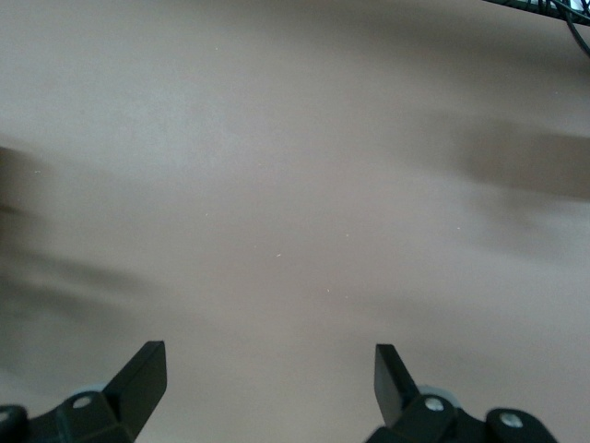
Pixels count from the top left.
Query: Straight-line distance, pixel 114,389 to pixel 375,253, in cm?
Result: 47.6 centimeters
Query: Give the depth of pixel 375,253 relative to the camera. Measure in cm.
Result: 55.4 centimeters
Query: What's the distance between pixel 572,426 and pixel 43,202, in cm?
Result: 91.3 centimeters
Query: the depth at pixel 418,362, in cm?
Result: 56.5 centimeters
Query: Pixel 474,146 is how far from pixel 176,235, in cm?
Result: 47.9 centimeters
